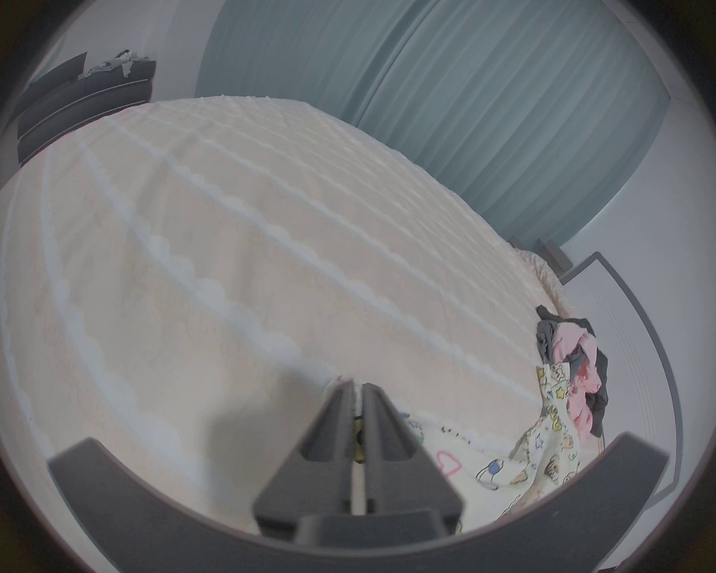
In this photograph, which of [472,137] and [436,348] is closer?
[436,348]

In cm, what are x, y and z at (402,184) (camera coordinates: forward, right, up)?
(43.9, 11.3, 25.4)

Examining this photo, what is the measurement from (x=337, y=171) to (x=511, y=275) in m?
0.57

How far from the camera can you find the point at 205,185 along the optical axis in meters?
0.14

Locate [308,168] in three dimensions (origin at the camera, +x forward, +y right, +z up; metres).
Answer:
(0.258, -0.072, 0.177)

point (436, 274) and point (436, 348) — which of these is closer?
point (436, 348)

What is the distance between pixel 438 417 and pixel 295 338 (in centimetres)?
12.0

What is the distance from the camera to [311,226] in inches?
7.15

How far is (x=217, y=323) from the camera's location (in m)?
0.10

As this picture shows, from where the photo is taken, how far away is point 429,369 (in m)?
0.15

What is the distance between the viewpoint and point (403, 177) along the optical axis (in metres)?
0.49

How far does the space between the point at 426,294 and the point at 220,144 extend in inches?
13.31

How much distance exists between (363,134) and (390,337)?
92.9cm

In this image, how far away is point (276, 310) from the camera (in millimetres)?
117

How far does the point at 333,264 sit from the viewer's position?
0.540ft

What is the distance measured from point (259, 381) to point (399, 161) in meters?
0.80

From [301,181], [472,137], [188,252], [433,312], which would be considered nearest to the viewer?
[188,252]

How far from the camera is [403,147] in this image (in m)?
1.02

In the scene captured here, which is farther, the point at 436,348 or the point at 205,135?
the point at 205,135

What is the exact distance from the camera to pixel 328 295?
0.14m

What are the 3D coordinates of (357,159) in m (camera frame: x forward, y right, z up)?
(0.400, 0.001, 0.296)

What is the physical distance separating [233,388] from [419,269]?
0.706 ft

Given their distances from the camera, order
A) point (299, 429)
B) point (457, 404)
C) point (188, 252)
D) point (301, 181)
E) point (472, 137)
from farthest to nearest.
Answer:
point (472, 137), point (301, 181), point (457, 404), point (188, 252), point (299, 429)
